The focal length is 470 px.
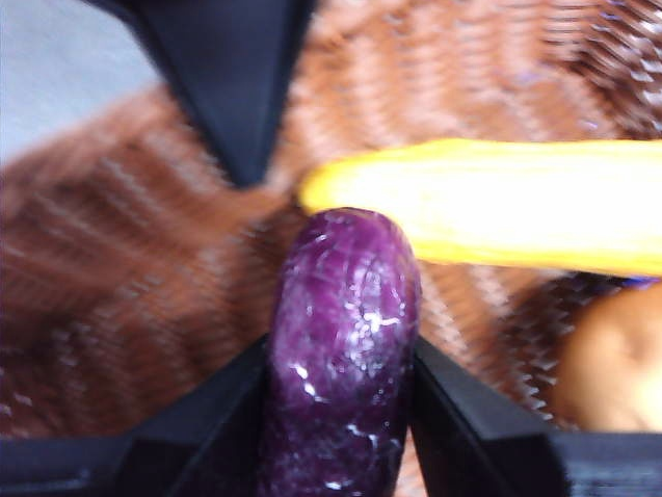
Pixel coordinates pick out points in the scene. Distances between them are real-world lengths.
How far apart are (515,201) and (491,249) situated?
18 mm

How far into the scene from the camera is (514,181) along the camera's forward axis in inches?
6.21

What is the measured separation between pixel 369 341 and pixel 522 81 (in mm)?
165

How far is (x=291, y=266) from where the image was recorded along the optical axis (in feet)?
0.321

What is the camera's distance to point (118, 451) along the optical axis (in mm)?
55

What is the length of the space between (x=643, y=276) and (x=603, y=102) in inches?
3.35

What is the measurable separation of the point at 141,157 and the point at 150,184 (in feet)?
0.041

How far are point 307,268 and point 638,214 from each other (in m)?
0.117

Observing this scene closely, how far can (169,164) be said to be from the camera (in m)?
0.166

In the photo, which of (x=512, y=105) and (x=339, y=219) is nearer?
(x=339, y=219)

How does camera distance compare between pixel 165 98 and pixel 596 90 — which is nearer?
pixel 165 98

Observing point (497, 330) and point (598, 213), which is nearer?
point (598, 213)

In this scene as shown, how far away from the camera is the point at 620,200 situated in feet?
0.495

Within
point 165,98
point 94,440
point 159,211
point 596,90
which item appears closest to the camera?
point 94,440

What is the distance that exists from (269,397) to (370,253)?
3.5cm

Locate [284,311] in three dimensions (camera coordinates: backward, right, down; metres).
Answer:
(-0.095, -0.009, 0.013)

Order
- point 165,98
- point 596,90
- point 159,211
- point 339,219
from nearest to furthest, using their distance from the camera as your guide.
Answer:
1. point 339,219
2. point 165,98
3. point 159,211
4. point 596,90

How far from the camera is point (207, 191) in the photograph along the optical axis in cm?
17.9

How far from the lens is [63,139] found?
0.476 ft

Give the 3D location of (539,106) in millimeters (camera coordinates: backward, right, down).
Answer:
(-205, 91, -62)

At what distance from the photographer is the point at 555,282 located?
18.5 cm

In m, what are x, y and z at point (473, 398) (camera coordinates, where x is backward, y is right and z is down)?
(-0.086, 0.026, 0.027)

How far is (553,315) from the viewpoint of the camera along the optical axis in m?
0.182
